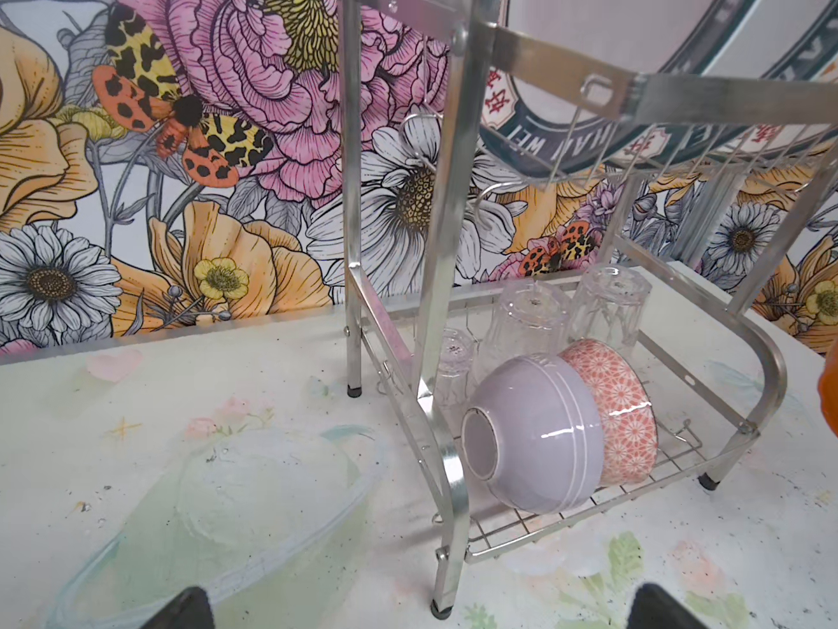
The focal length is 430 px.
In this photo, which way must the dish rack @ (763, 123) travel vertically to reach the orange patterned bowl @ (623, 404): up or down?
=> down
In the frame, is the dish rack @ (763, 123) right or left of the jaws?
=> right
The dish rack @ (763, 123) is the target. Which way does the white bowl @ (530, 428) have to move in the image to reach it, right or left?
=> right
Relative to the camera, is the dish rack @ (763, 123) closer or farther than the orange patterned bowl @ (623, 404)?
=> closer
What displacement of the orange patterned bowl @ (623, 404), in camera-frame left/right, up/down and forward/back, would make it coincide with the white bowl @ (530, 428)?
=> left by 7.1 cm, down by 1.3 cm, back by 1.8 cm
